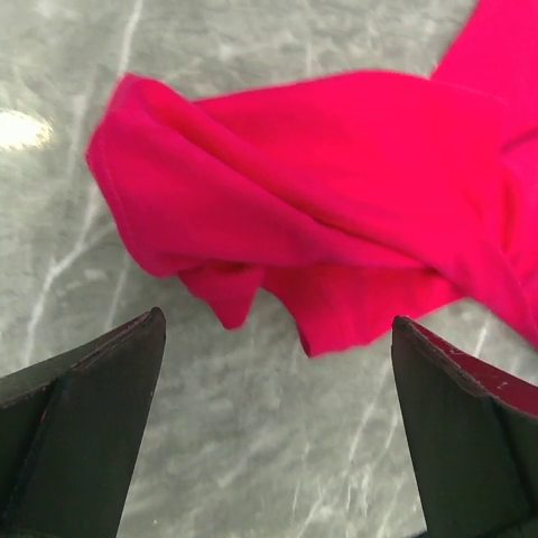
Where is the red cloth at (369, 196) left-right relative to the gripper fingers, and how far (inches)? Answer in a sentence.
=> The arm's lateral step to align the jaws with the red cloth at (369, 196) is 1.8 inches right.
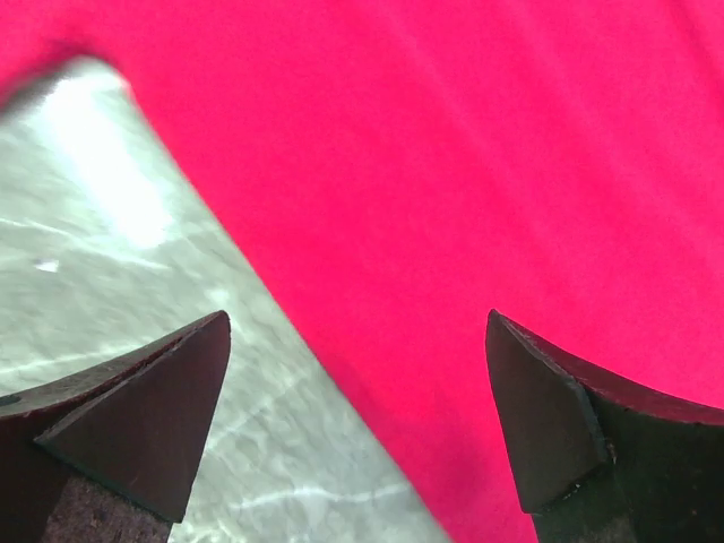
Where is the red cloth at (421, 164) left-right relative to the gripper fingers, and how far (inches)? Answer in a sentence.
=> The arm's lateral step to align the jaws with the red cloth at (421, 164) is 1.2 inches right.
